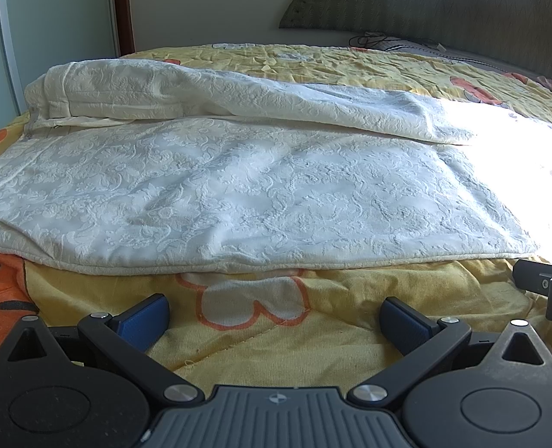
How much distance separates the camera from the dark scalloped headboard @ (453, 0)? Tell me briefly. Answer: From where the picture was taken, the dark scalloped headboard @ (453, 0) is about 1.069 meters away.
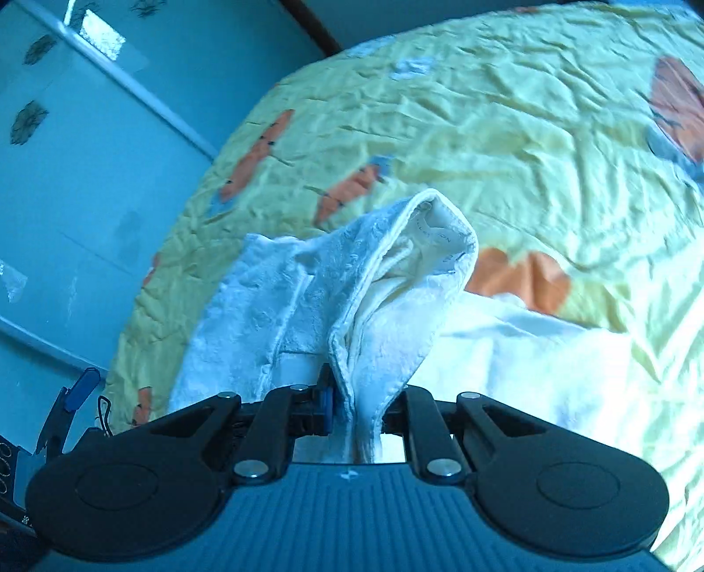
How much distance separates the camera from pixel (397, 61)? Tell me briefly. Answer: From where the picture was taken, pixel (397, 61) is about 0.406 meters away.
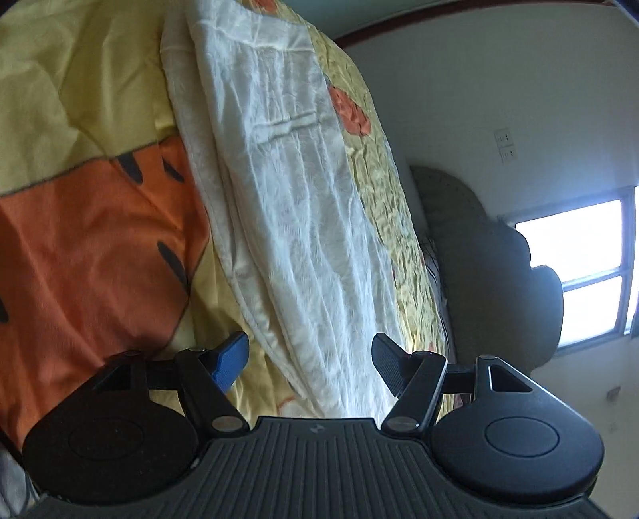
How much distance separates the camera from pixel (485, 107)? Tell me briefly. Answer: From where the picture was taken, pixel (485, 107) is about 1.137 meters away.
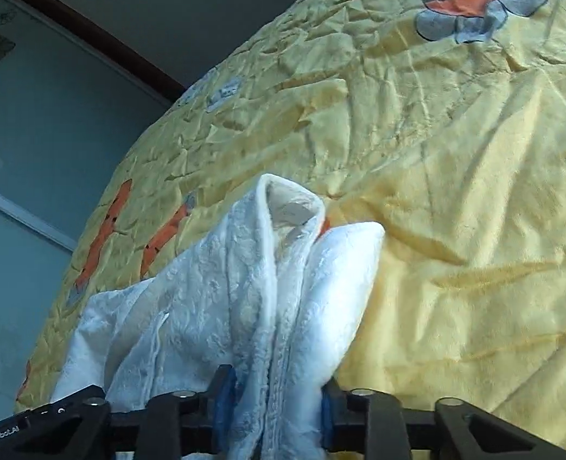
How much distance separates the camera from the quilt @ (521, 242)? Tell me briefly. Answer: From where the picture was taken, the quilt @ (521, 242) is about 0.120 meters away.
